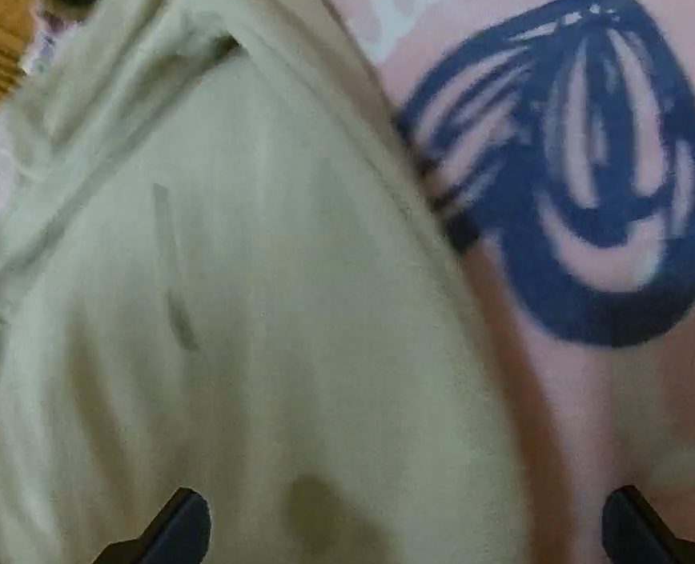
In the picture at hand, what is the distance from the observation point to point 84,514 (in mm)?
229

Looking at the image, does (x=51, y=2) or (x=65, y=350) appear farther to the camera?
(x=51, y=2)

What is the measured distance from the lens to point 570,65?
0.428 ft

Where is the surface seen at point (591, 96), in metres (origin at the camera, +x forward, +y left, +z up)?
(0.124, -0.068, 0.057)

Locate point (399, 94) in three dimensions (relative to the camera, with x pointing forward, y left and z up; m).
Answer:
(0.171, -0.017, 0.069)

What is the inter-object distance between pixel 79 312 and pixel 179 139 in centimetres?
12.6

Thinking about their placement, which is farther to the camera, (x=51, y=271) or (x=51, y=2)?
(x=51, y=2)

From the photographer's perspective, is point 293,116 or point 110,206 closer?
point 293,116

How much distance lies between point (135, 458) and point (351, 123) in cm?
17.3

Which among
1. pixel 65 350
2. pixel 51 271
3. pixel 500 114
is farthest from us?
pixel 51 271

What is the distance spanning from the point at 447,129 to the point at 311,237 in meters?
0.06

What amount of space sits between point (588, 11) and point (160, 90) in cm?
26.2

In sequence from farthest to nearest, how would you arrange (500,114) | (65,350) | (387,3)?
(65,350)
(387,3)
(500,114)

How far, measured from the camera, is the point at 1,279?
0.42m

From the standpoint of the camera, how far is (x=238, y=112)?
0.739 ft

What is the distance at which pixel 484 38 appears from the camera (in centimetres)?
15.4

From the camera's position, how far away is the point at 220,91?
24.6cm

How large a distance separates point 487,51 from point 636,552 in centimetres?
15.4

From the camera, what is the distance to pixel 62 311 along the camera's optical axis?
0.31 m

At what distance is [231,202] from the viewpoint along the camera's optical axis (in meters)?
0.20

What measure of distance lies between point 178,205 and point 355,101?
0.11 m

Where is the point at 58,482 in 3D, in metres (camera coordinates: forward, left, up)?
(0.258, 0.189, -0.118)

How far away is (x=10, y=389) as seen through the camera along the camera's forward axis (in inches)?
14.34
